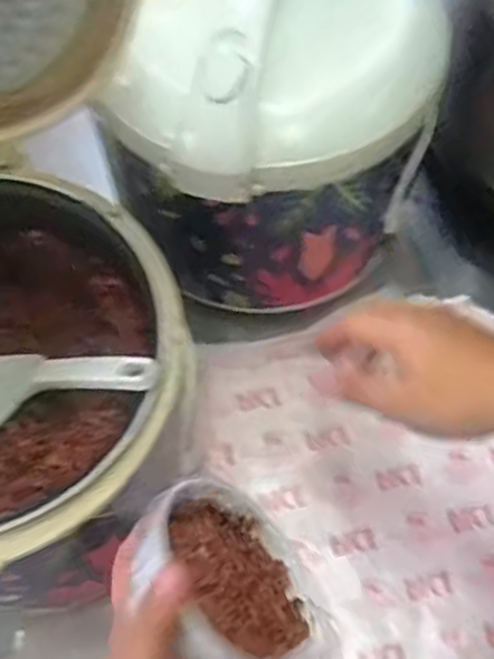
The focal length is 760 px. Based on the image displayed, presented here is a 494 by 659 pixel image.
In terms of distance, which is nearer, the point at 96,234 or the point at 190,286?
the point at 96,234

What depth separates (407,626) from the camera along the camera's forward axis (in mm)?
534

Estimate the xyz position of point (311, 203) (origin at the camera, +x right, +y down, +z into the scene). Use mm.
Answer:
(43, -84, 514)

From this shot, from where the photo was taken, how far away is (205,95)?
466 millimetres

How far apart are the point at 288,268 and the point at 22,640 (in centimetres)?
57.7

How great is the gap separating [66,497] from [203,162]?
220mm

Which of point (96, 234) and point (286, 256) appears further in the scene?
point (286, 256)

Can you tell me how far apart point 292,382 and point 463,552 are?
0.615ft

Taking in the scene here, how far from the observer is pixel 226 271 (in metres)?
0.583

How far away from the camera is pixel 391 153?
50.9 cm

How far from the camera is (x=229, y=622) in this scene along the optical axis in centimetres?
35.0

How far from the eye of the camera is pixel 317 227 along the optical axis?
537mm

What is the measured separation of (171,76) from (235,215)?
97 mm

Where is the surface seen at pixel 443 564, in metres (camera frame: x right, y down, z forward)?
(0.147, 0.176, 0.556)

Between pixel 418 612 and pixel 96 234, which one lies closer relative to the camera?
pixel 96 234

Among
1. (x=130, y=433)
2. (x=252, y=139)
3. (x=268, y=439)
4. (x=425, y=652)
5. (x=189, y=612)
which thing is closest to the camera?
(x=189, y=612)

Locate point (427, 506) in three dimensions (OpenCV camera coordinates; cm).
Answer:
(13.9, 13.6, 57.5)

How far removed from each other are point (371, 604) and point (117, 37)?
41.2 cm

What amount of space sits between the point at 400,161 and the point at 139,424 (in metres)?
0.272

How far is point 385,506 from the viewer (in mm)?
578

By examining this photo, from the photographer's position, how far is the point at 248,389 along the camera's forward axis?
63.1 cm

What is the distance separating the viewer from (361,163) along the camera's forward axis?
19.59 inches

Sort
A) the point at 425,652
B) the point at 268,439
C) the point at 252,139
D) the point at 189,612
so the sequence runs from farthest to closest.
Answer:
the point at 268,439
the point at 425,652
the point at 252,139
the point at 189,612
